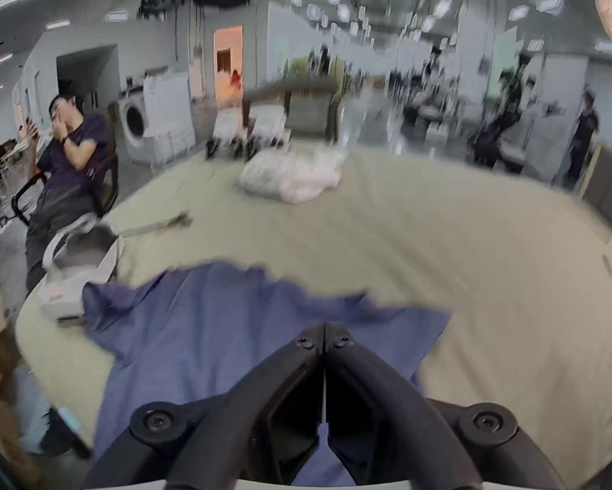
So how far is the surface at x=480, y=51 from the surface at x=169, y=146? -> 626.7 centimeters
Give an estimate of the distance between the surface at x=255, y=339 and the surface at x=515, y=197. -> 94.5 centimeters
Please identify which of the surface at x=454, y=218 and the surface at x=255, y=339 is nearest the camera. -> the surface at x=255, y=339
Need the camera-distance difference: the surface at x=480, y=51 minus the surface at x=164, y=162. -> 115.7 centimeters
The surface at x=515, y=197 further away than the surface at x=516, y=321? -> yes
Report the depth value at the surface at x=169, y=146. -> 177.8 centimeters
